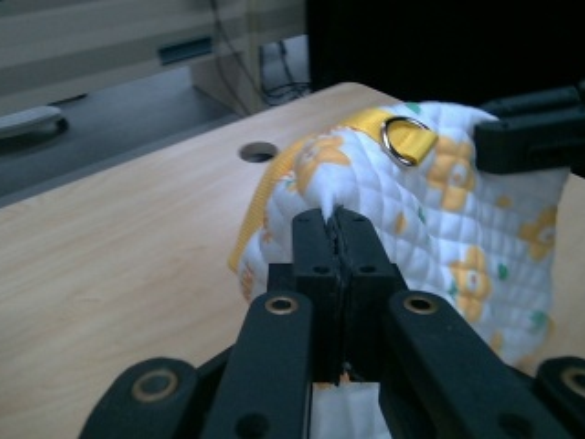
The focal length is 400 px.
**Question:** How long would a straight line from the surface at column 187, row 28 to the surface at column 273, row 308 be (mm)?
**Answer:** about 1458 mm

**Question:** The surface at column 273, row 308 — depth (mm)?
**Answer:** about 69 mm

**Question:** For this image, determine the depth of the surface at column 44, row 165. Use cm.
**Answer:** about 139.7 cm

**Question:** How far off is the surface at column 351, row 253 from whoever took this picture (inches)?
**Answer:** about 3.3 in

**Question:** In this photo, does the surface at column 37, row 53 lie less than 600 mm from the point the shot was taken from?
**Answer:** no

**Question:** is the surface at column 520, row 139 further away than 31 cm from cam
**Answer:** no

